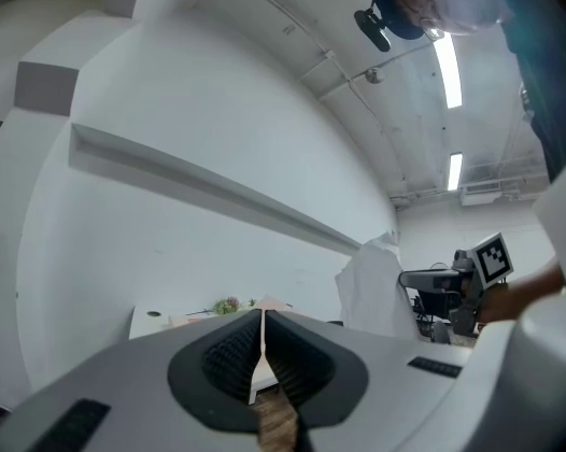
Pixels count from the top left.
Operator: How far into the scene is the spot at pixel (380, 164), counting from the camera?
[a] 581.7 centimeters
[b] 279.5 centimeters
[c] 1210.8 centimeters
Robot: b
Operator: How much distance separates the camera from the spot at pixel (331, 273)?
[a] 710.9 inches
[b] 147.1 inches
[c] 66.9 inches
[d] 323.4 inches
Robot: c
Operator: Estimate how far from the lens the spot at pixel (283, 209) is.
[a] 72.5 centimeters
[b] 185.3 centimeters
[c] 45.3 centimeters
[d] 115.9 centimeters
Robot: d
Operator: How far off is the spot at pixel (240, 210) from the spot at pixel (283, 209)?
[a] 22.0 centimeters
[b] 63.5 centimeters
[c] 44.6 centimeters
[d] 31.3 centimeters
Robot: d
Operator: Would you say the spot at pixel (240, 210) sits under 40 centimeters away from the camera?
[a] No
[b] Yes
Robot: a
